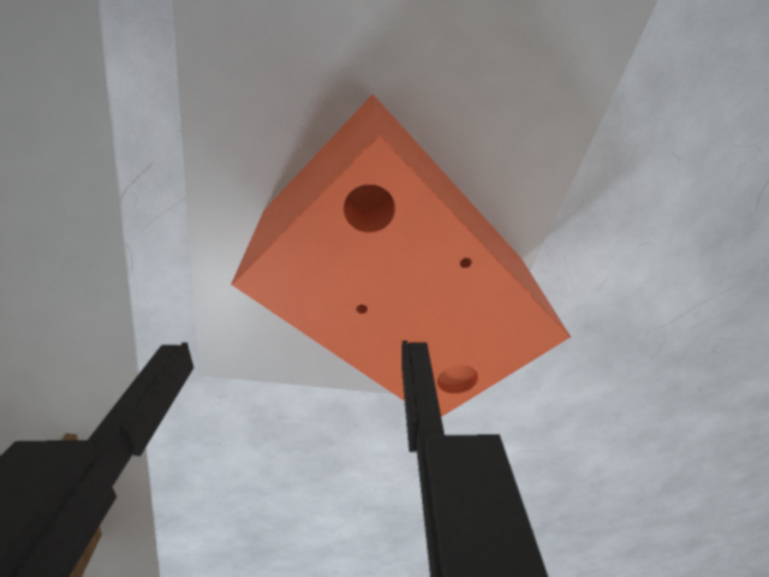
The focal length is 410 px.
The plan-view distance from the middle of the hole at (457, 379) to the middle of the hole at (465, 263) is 6.9 cm.
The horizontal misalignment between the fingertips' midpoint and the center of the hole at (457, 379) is 9.4 cm.
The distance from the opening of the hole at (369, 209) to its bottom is 2.0 cm.
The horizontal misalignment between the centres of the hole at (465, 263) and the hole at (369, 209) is 4.6 cm.
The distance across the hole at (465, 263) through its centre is 0.5 cm.
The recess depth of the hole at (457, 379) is 0.6 cm.
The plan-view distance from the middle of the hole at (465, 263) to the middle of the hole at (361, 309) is 4.8 cm.
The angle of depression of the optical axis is 55°.
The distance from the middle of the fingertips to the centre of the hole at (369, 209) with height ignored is 3.8 cm.
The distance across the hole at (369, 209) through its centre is 1.9 cm.
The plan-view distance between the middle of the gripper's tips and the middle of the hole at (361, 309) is 2.7 cm.
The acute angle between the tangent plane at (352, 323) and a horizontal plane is 0°.
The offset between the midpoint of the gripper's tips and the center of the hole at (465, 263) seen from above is 6.4 cm.
